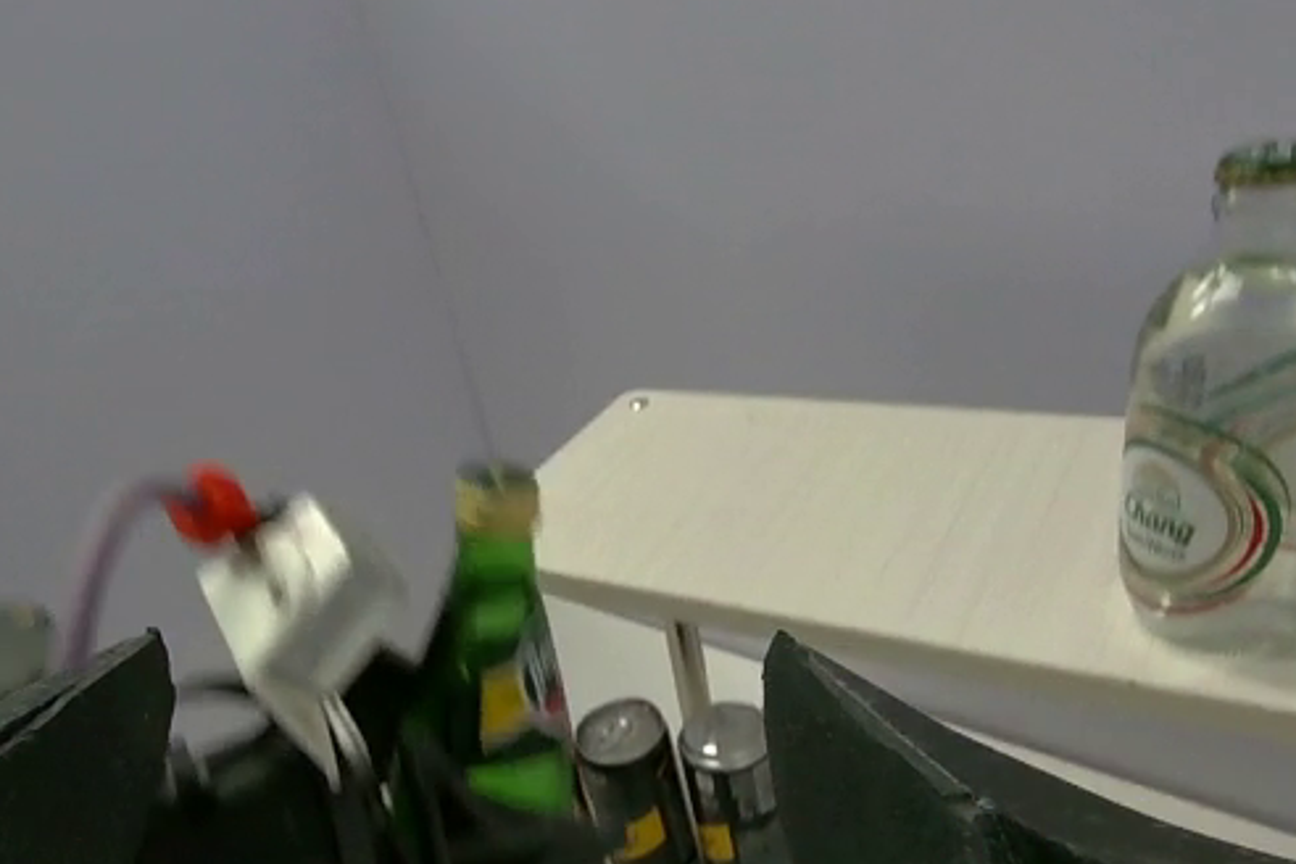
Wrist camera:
> how wide the green bottle is? Answer in mm. Tell me briefly.
42 millimetres, roughly.
> how long is the green bottle
Answer in mm. Tell me briefly.
Approximately 116 millimetres.
> Out of the green bottle and the silver can at <725, 752>, which one is the farther away? Tell me briefly.
The silver can is more distant.
